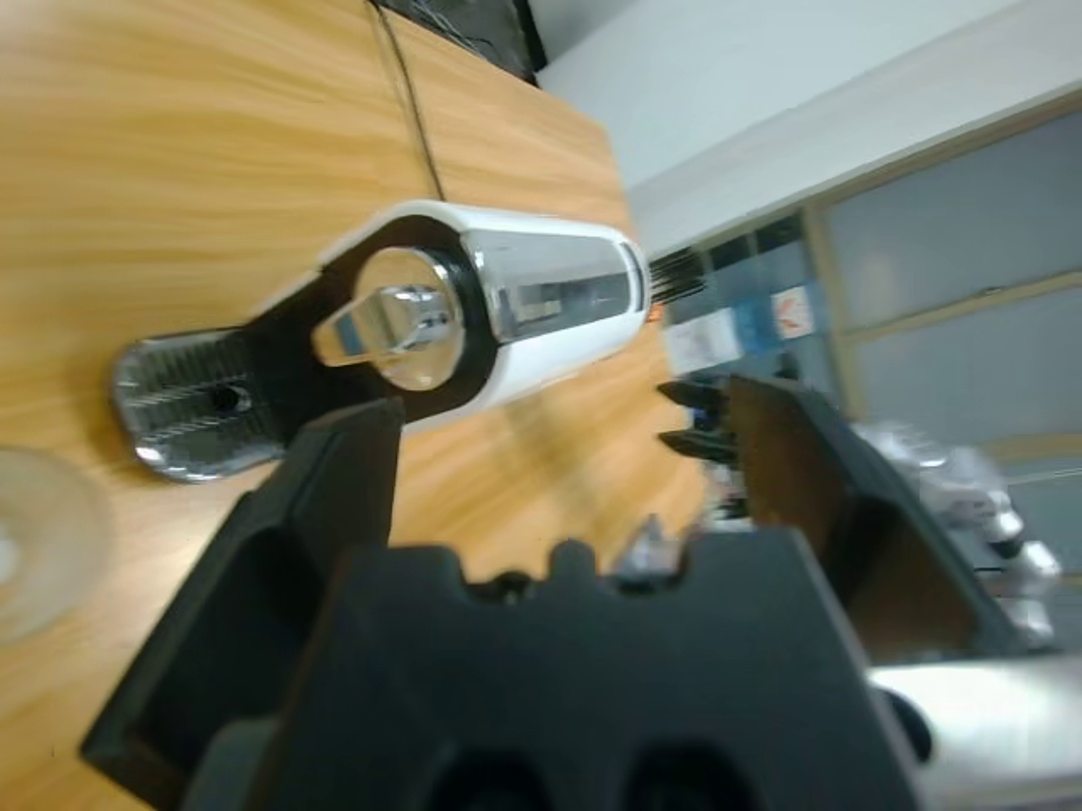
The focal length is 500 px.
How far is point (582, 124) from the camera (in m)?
0.88
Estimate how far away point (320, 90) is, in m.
0.42
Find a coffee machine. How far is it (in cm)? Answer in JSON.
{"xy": [448, 308], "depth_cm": 21.8}
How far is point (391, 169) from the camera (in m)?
0.47
